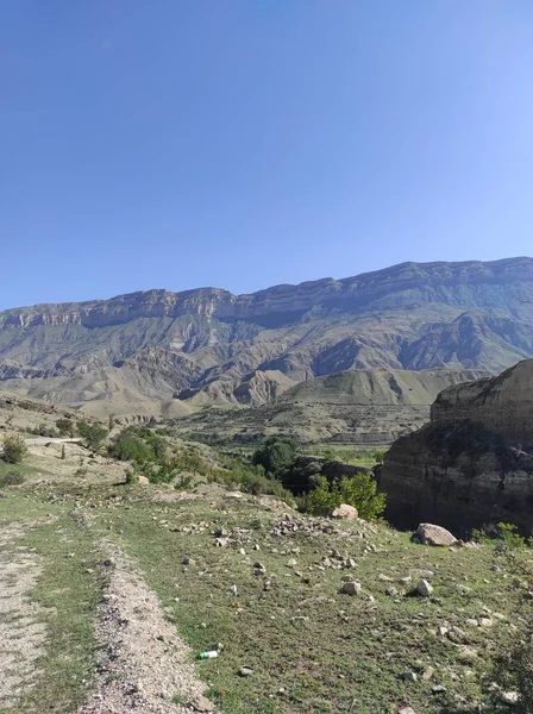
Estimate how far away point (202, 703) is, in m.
6.346
